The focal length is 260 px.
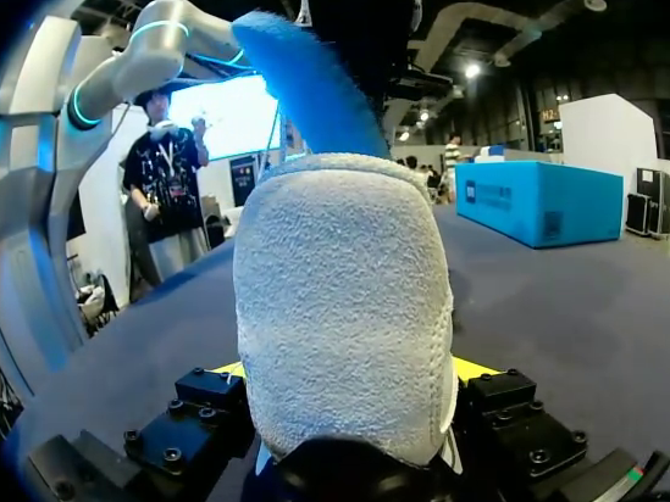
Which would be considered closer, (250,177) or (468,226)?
(468,226)

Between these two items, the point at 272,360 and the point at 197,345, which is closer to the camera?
the point at 272,360

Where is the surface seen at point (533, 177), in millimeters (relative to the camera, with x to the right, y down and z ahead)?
(302, -120, 297)

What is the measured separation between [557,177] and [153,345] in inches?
22.81

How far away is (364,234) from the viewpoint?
0.212 ft

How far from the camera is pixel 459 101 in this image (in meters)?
5.513

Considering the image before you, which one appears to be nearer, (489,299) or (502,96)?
(489,299)

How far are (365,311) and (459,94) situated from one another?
7548mm

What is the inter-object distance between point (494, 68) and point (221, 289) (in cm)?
750.6

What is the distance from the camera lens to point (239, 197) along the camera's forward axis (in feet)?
14.163

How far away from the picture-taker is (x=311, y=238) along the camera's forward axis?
66mm

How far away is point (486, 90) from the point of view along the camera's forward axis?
4.910 meters

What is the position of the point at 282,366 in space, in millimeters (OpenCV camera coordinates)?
(-14, 30, 61)

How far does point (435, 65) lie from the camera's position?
4.684 m

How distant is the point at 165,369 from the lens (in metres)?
0.166

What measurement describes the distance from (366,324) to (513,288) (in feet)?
0.800

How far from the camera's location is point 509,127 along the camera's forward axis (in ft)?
15.928

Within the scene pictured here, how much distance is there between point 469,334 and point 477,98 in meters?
7.456

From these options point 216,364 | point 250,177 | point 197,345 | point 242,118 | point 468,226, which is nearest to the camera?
point 216,364

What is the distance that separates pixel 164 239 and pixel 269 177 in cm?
146.1

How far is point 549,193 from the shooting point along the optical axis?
0.289m

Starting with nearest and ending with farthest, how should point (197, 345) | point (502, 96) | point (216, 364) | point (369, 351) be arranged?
point (369, 351), point (216, 364), point (197, 345), point (502, 96)

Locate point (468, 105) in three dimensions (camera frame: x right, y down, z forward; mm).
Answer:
(3471, -4020, 5447)
